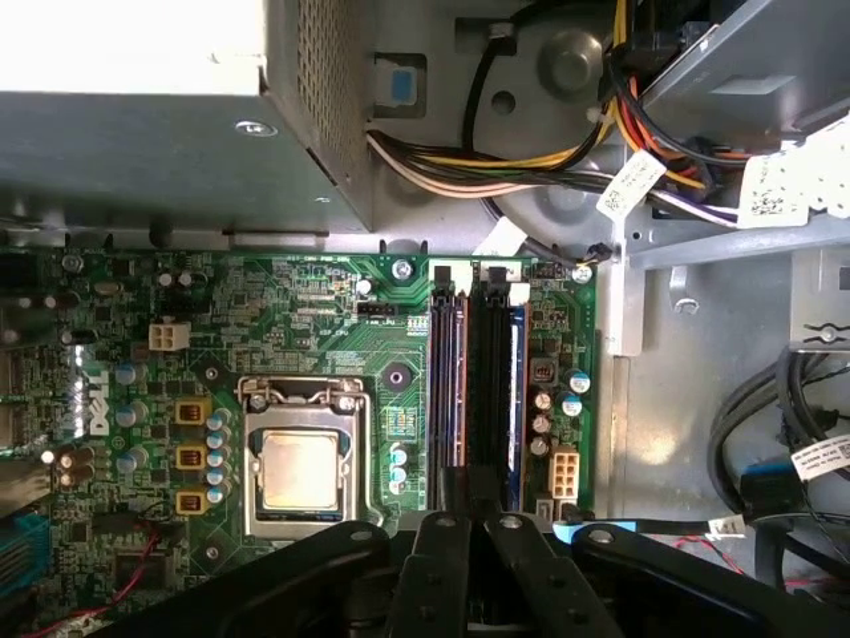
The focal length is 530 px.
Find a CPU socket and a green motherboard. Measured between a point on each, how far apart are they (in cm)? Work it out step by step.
CPU socket: pixel (306, 422), depth: about 20.9 cm
Green motherboard: pixel (190, 388), depth: about 21.2 cm
Difference across the image: about 5.0 cm
Depth difference = 21.2 - 20.9 = 0.3 cm
Total distance = sqrt(difference across the image^2 + depth difference^2) = sqrt(5.0^2 + 0.3^2) = 5.0 cm
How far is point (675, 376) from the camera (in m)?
0.23
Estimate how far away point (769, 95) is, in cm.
15.9
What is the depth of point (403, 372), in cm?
21.2
